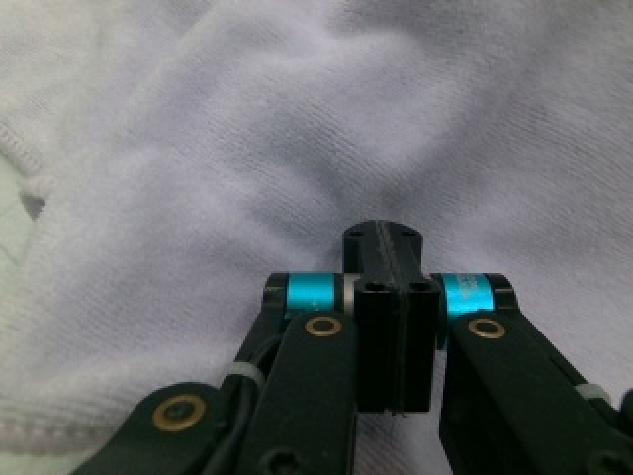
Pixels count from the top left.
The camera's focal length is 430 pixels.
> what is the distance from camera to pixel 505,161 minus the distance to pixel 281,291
2.9 cm
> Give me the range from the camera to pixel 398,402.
8.0 cm
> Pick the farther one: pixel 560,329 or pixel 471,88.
Pixel 471,88
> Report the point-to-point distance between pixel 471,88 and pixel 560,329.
6.8 cm
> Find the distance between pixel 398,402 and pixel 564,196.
7.1 cm
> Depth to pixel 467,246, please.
10.5 cm
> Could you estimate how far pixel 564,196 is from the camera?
10.9 cm
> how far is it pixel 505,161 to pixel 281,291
7.2 cm
